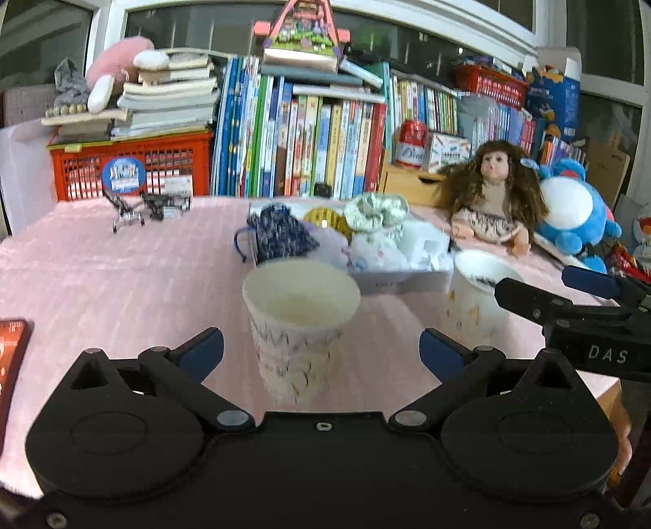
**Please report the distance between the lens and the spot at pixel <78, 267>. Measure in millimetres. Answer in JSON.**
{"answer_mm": 312}

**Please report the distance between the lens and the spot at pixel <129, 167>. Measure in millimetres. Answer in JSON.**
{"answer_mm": 506}

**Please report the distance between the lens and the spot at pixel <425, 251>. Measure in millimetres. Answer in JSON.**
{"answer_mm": 412}

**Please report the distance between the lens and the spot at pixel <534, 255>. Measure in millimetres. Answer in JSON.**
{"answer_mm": 541}

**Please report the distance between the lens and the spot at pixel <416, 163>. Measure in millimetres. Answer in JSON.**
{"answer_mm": 654}

